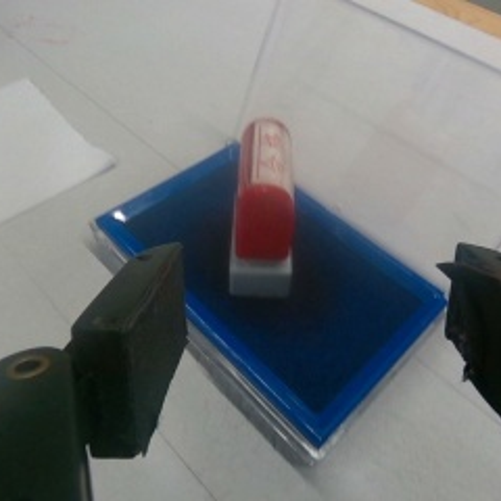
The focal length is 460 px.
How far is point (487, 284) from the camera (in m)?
0.087
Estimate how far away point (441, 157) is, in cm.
20.4
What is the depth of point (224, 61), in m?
0.320
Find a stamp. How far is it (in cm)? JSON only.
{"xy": [264, 209], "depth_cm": 14.7}
